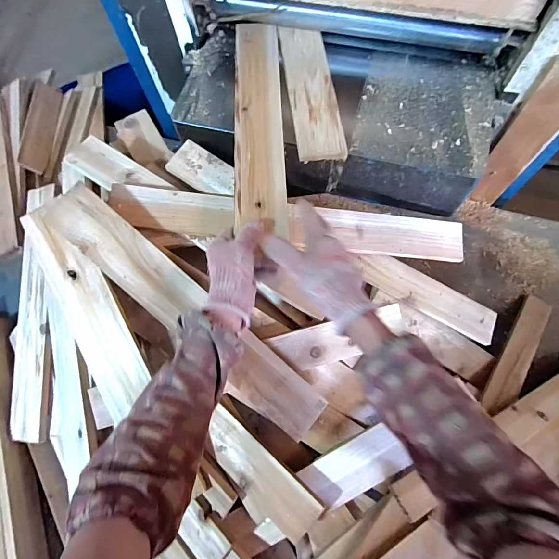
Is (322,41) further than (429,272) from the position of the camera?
No

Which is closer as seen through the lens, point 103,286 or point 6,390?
point 103,286

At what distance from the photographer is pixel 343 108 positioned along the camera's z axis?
0.59 m

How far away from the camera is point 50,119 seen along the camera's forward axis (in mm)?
873

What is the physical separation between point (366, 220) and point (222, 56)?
1.364 feet

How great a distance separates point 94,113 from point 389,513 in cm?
111.6

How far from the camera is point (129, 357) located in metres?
0.51

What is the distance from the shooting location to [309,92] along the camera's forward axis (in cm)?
59.1

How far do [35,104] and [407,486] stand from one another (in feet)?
3.77

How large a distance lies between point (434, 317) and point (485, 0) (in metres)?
0.48

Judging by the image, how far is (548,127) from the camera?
1.935 feet

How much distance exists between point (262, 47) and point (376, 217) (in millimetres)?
374

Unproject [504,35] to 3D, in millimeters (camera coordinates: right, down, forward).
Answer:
(340, -368, 521)

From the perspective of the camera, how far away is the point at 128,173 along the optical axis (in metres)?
0.60

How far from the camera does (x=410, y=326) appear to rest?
627 millimetres

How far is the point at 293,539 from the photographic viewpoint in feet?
1.59

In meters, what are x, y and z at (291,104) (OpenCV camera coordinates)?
(0.020, -0.298, 0.588)

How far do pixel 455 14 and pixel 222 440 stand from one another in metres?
0.72

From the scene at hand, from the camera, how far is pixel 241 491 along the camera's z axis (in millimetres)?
518

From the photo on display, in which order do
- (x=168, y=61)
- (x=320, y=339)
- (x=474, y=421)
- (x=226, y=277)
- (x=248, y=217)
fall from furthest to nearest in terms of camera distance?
(x=168, y=61) > (x=320, y=339) > (x=248, y=217) > (x=226, y=277) > (x=474, y=421)

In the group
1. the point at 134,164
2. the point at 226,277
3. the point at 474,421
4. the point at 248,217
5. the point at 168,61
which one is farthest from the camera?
the point at 168,61

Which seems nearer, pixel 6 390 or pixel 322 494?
pixel 322 494

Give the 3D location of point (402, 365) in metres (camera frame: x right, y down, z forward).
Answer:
(0.122, 0.086, 0.342)
